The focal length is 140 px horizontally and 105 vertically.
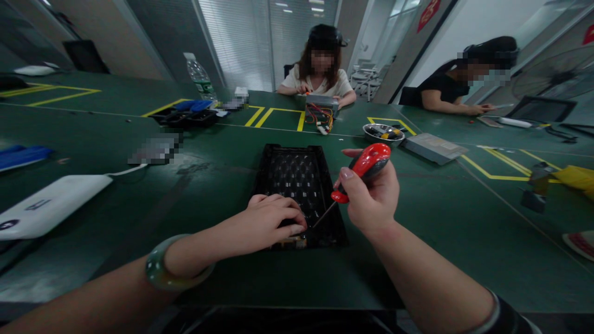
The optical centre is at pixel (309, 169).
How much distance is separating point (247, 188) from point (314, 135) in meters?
0.40

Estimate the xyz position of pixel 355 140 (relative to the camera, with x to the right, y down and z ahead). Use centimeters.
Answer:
(18.8, -15.8, 58.9)

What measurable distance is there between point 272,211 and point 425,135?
0.73 meters

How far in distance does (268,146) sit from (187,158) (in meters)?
0.23

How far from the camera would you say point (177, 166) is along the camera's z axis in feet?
1.29

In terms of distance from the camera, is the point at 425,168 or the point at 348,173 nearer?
the point at 348,173

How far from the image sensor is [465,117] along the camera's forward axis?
1033 millimetres

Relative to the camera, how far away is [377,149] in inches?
5.83

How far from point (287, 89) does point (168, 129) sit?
0.77 metres

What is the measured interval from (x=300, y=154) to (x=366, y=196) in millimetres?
354

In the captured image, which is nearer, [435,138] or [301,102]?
[435,138]

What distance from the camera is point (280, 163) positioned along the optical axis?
16.92 inches

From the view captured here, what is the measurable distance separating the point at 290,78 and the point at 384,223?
1276mm

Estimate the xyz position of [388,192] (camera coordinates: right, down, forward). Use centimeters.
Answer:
(8.5, 3.3, 15.8)

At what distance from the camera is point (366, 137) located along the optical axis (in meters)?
0.60

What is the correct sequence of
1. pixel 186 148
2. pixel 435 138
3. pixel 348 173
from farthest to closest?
1. pixel 435 138
2. pixel 186 148
3. pixel 348 173

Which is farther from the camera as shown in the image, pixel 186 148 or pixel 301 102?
pixel 301 102

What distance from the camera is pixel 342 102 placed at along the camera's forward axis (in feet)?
2.70

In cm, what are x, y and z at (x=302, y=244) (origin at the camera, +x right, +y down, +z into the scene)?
(-1.3, 16.2, 23.7)

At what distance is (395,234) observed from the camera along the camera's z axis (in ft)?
0.57

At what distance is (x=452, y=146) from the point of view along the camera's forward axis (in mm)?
543

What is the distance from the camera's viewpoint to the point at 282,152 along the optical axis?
17.94 inches

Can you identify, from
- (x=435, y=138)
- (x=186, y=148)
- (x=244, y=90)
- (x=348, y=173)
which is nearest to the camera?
(x=348, y=173)
